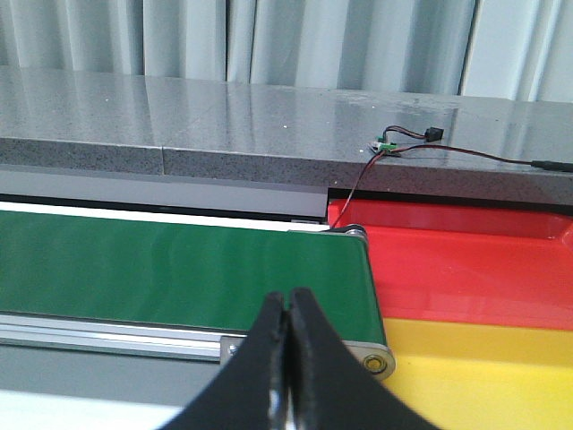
Q1. sideways and vertical correction to aim the gripper at the yellow tray at (483, 367)? Use inches.
A1. 6.4in to the right / 7.3in down

Q2. If the end effector travels 20in straight along where it's pointed, does it stop short of the yellow tray at (483, 367)? (Y/N)
A2. N

